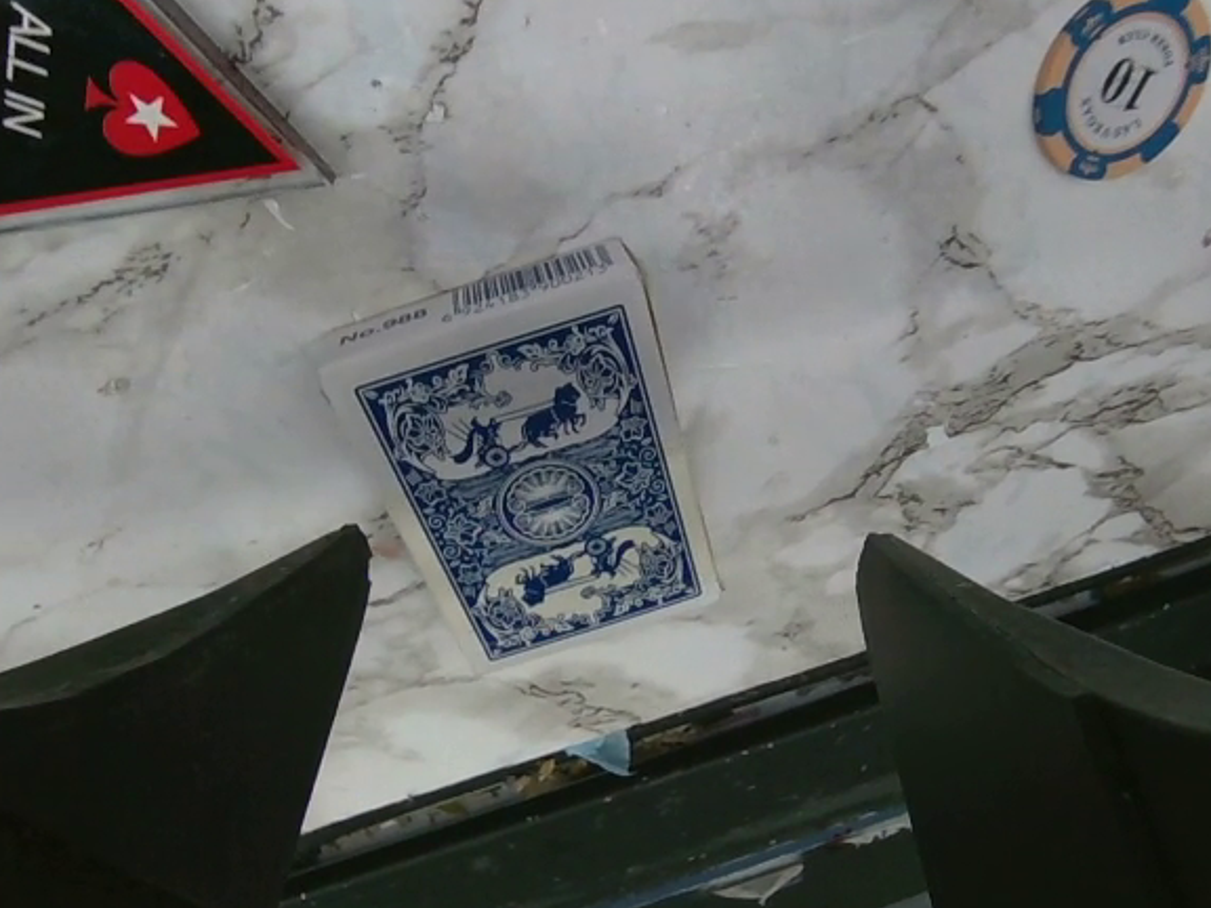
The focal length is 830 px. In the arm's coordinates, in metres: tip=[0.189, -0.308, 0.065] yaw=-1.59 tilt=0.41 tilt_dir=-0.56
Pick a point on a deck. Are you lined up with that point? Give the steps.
Deck: pixel (537, 471)
Going straight down, the gripper lands at: (582, 459)
Gap right in the image ≈ -0.010 m
Gap up in the image ≈ -0.002 m
Image right, in the arm's axes = (cos(yaw), sin(yaw)) = (cos(-1.59), sin(-1.59)) = (-0.019, -1.000)
Image up, in the arm's axes = (-sin(yaw), cos(yaw)) = (1.000, -0.019)
Move = gap right × image right + gap up × image up = -0.010 × (-0.019, -1.000) + (-0.002) × (1.000, -0.019) = (-0.002, 0.010) m
Goal = tip + move = (0.189, -0.308) + (-0.002, 0.010) = (0.187, -0.298) m
Length of the move = √((-0.002)² + 0.010²) = 0.010 m
Lined up (within 0.02 m)? 0.010 < 0.02, so yes
